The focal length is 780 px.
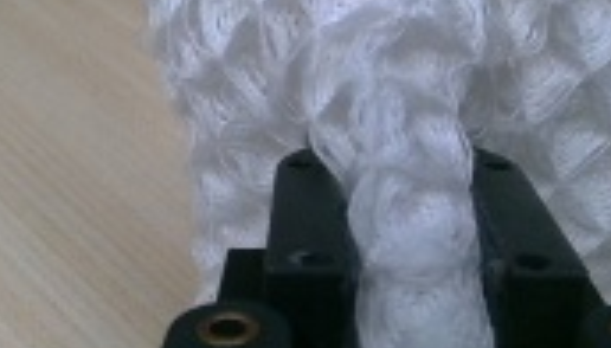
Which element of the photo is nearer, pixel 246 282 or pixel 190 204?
pixel 246 282

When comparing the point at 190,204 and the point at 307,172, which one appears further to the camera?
the point at 190,204

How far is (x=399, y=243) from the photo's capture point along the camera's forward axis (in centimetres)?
8.3

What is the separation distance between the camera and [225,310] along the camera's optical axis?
0.239 ft

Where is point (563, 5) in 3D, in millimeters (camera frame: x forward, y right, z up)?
(110, 37, 24)

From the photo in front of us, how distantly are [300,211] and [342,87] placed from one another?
0.019 m

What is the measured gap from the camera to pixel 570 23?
11.1cm

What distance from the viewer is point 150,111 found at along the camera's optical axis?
0.605ft

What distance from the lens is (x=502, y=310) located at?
77 mm

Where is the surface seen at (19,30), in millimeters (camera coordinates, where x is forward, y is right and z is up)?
(197, -73, 37)

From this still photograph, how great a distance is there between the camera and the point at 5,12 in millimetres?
201

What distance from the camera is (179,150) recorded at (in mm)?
179

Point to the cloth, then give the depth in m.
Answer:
(506, 5), 0.109 m

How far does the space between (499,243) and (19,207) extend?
122 millimetres

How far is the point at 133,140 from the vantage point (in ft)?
0.592
